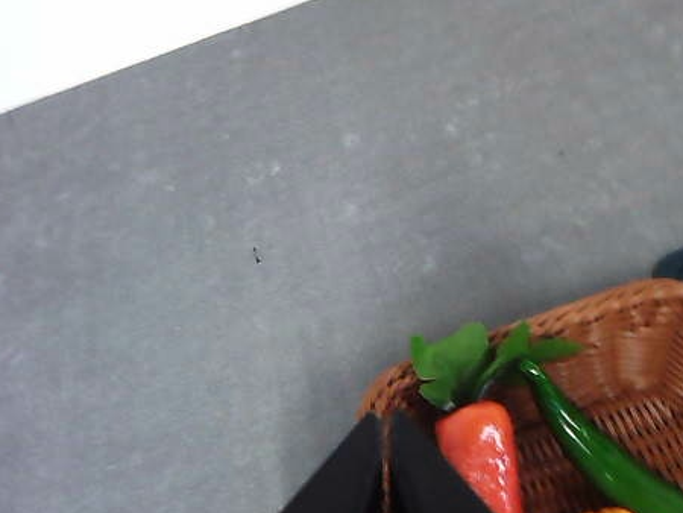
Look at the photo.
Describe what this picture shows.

A brown woven basket holding a leafy-topped orange-red carrot-like item and a long green pepper-like item sits on a grey surface, with dark gripper fingers at the bottom edge.

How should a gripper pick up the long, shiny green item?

Gently grip across its narrow middle

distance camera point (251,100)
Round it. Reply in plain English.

The camera sees point (251,100) at a depth of 25 inches.

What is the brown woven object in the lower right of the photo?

A wicker-style basket

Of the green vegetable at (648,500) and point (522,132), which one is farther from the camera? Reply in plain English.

Out of point (522,132) and the green vegetable at (648,500), the one further from the camera is point (522,132).

